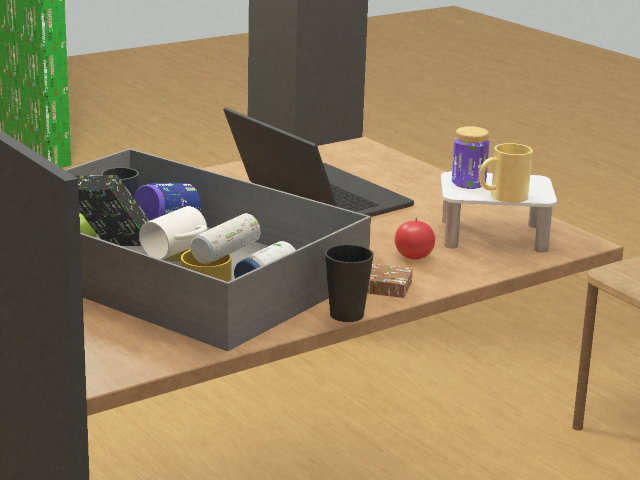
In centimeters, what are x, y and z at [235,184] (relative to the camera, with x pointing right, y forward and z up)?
(-16.3, 266.9, 10.7)

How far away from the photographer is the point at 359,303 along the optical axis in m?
2.348

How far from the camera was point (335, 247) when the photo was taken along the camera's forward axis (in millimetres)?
2371

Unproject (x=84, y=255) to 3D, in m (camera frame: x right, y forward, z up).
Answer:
(-0.407, 2.386, -0.027)

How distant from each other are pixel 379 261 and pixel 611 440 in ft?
4.495

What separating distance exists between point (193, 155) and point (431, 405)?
2.325m

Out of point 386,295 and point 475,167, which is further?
point 475,167

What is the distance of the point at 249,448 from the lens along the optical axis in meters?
3.608

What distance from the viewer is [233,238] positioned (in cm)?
238.8

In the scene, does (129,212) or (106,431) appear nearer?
(129,212)

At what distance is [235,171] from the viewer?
3.079m

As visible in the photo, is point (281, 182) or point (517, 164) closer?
point (517, 164)

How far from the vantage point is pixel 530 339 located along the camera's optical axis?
4.271m

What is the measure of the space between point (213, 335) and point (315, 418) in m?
1.562

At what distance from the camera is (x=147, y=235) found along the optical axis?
98.68 inches

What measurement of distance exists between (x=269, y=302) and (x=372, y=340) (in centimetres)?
195.6

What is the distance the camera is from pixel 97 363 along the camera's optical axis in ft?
7.176

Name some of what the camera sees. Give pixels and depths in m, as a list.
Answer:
- box (390, 280): 2.463 m
- can (225, 238): 2.374 m
